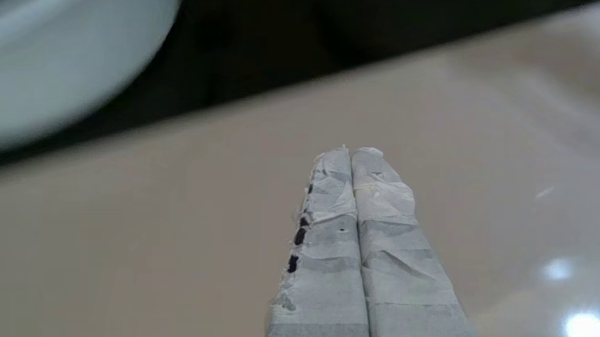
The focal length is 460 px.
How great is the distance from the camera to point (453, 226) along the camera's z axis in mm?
332

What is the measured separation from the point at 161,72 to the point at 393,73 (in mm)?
223

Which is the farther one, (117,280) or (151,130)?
(151,130)

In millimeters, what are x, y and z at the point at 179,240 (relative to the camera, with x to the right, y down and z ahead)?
(-92, 55, 344)

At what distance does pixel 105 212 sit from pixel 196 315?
0.12 metres

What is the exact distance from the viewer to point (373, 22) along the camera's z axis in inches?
18.32

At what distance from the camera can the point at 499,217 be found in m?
0.33

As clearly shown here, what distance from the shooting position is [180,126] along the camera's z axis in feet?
1.33

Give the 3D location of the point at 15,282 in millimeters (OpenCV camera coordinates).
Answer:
(-211, 84, 334)

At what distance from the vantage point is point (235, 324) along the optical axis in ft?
1.00

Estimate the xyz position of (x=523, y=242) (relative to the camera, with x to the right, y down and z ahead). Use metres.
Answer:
(0.162, 0.054, 0.320)

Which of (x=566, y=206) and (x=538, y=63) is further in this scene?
(x=538, y=63)

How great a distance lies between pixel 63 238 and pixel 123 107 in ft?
0.44

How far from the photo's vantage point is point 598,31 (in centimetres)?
43.0

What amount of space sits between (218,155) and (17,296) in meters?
0.18

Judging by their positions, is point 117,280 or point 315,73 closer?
point 117,280

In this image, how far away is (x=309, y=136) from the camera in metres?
0.39

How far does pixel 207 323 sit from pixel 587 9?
1.510ft

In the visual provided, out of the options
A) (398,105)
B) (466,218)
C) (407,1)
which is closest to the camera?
(466,218)

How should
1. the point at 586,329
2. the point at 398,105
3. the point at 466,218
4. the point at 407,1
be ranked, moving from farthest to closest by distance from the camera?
the point at 407,1 → the point at 398,105 → the point at 466,218 → the point at 586,329

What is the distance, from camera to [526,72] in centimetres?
40.9

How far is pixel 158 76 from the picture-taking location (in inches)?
17.54

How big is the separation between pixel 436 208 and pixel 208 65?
0.841 ft
